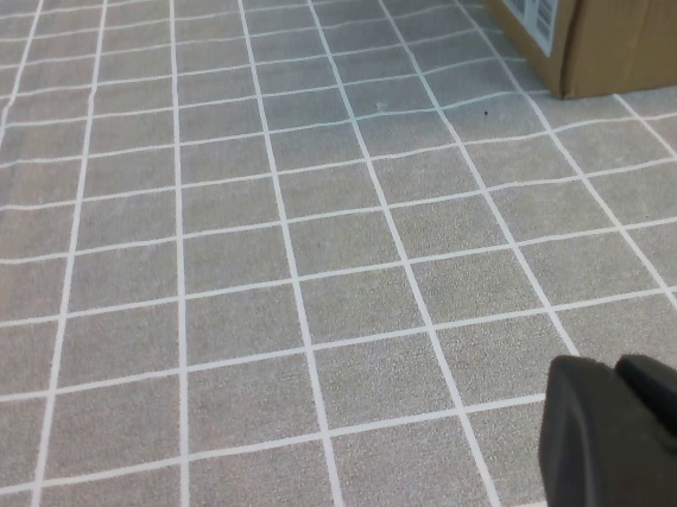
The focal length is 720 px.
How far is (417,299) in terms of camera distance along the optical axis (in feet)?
0.957

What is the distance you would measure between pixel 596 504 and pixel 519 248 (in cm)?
24.9

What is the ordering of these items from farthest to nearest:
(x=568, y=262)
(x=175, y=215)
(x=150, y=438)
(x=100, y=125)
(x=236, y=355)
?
1. (x=100, y=125)
2. (x=175, y=215)
3. (x=568, y=262)
4. (x=236, y=355)
5. (x=150, y=438)

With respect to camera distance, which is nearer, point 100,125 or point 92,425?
point 92,425

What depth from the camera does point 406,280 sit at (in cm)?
30.0

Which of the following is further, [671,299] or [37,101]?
[37,101]

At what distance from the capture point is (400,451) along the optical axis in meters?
0.240

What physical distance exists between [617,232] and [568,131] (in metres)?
0.079

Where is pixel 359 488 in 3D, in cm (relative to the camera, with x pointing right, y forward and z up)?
(0.7, 23.1, -7.6)

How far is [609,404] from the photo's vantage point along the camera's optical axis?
93 millimetres

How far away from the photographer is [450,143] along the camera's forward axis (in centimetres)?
37.2

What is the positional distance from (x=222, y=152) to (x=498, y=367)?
0.617ft

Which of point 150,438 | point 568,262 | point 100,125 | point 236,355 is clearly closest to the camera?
point 150,438

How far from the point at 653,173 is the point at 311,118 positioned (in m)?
0.175

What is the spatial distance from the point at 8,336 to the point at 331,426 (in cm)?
13.7

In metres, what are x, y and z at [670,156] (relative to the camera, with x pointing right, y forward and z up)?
(0.161, 0.355, 0.047)

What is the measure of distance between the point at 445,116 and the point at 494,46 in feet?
0.275

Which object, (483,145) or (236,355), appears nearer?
(236,355)

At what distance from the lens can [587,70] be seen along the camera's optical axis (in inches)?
15.08

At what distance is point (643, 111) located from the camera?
0.386 meters

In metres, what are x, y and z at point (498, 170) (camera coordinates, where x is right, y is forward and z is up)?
(0.078, 0.353, 0.041)

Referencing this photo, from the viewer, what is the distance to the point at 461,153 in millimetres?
365

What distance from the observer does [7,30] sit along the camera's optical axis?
1.623 feet
